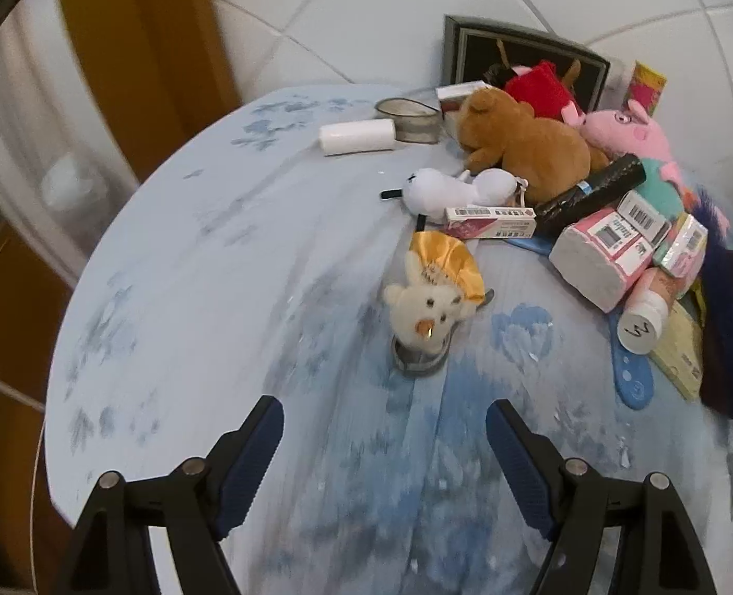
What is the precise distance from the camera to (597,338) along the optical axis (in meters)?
0.253

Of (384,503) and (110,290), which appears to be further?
(110,290)

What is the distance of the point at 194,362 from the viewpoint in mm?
274

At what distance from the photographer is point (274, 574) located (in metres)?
0.172

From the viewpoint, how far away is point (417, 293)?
0.225 metres

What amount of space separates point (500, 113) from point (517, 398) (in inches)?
12.02

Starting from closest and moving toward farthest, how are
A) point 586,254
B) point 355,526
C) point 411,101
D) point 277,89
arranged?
point 355,526 < point 586,254 < point 411,101 < point 277,89

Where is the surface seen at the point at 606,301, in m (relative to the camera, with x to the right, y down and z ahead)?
(0.221, 0.000, 0.237)

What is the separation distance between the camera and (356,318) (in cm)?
28.5

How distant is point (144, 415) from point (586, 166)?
0.541 metres

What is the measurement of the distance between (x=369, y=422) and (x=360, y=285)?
0.416ft

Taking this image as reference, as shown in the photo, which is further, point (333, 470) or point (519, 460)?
point (333, 470)

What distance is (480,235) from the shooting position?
30.8 cm

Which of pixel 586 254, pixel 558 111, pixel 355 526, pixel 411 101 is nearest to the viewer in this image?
pixel 355 526

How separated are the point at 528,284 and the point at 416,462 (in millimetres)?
200

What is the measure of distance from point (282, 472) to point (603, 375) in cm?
29.6

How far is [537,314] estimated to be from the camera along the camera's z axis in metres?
0.273

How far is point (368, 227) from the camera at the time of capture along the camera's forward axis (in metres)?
0.342

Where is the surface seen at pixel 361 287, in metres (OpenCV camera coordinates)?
(-0.005, -0.009, 0.302)

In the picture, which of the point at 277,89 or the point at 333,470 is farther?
the point at 277,89

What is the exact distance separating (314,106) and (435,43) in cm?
28.0

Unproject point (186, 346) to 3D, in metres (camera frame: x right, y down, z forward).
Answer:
(-0.181, 0.046, 0.283)

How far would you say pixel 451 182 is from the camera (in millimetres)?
305
